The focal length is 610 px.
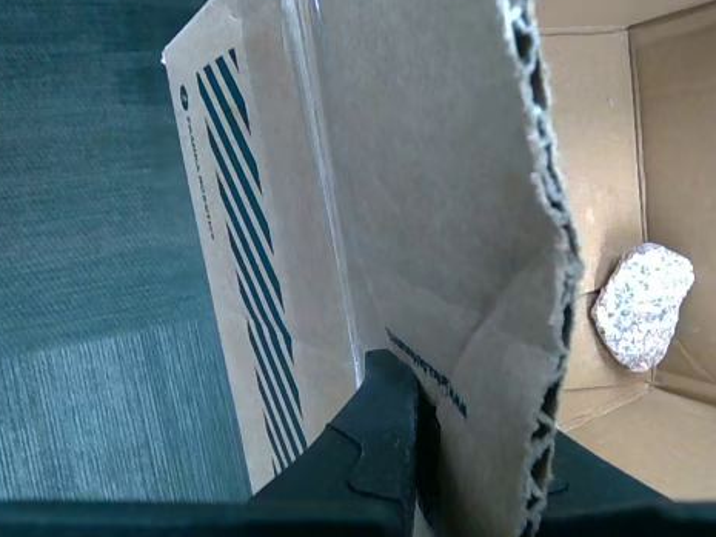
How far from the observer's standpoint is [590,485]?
61 mm

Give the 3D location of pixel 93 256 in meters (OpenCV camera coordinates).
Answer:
(-0.162, -0.007, 0.372)

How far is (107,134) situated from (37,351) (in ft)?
0.458

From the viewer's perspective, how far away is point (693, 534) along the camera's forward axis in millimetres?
35

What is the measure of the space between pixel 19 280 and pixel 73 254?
0.033 meters

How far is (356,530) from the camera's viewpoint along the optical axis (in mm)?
33

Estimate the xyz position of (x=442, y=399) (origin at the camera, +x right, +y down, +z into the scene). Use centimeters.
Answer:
(1.2, 1.8, 8.3)

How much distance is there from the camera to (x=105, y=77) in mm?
387

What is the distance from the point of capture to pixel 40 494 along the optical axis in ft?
1.137

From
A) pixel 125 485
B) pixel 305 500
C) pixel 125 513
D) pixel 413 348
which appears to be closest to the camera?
pixel 125 513

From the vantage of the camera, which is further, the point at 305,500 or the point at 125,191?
the point at 125,191

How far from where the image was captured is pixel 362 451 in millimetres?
66

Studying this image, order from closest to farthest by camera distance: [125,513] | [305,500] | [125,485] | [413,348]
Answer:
[125,513], [305,500], [413,348], [125,485]

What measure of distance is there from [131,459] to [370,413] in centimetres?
33.8

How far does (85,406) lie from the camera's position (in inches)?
14.18

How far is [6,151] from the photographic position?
14.09 inches

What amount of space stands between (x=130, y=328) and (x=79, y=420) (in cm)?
6.1

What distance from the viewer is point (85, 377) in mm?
362

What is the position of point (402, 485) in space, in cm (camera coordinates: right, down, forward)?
(0.4, 2.2, 6.0)

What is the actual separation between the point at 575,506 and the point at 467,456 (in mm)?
19

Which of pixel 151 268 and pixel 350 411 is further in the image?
pixel 151 268

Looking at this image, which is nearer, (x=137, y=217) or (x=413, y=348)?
(x=413, y=348)

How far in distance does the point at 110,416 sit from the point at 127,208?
0.129 m
